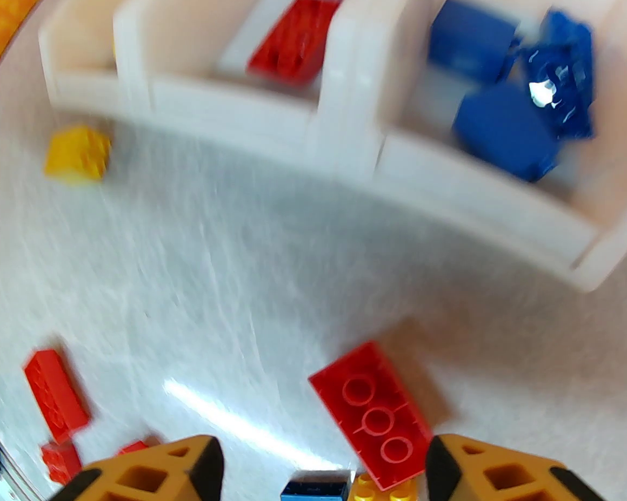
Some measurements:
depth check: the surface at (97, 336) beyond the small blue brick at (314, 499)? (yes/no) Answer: Yes
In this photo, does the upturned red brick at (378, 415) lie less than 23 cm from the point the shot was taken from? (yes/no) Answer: Yes
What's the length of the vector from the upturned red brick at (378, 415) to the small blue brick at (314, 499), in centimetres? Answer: About 6 cm
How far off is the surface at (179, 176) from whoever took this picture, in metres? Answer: About 0.20 m
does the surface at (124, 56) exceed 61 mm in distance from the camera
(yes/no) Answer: Yes
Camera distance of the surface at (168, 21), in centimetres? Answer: About 15 cm
